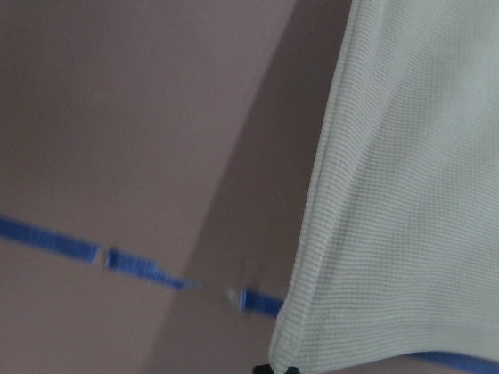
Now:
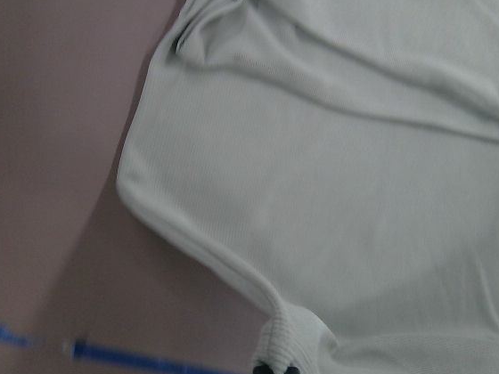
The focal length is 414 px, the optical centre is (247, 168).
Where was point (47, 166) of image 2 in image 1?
[203, 40]
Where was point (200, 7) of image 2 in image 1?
out of view
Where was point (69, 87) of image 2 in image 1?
out of view
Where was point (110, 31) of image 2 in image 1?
out of view
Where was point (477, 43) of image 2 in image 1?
out of view
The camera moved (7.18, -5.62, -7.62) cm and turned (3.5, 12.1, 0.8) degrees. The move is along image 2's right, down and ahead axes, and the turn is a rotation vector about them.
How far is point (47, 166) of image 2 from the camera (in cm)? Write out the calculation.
Match in image 1: (203, 40)
Lens distortion: small
Without the rotation = (203, 40) rotated by (-3.5, -12.1, -0.8) degrees = (111, 63)
Shift in y = 63 - 166 = -103 px
Pixels from centre = 63 - 168 = -105 px
Depth = (focal length · move down - pixels from centre · move ahead) / shift = (414 · (-5.62) - (-105) · (-7.62)) / (-103) = (-2326.68 - 800.1) / (-103) = -3126.78 / (-103) = 30.4 cm
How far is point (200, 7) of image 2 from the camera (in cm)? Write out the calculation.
Match in image 1: out of view, so can't triangulate
Estimated depth ≈ 34.2 cm
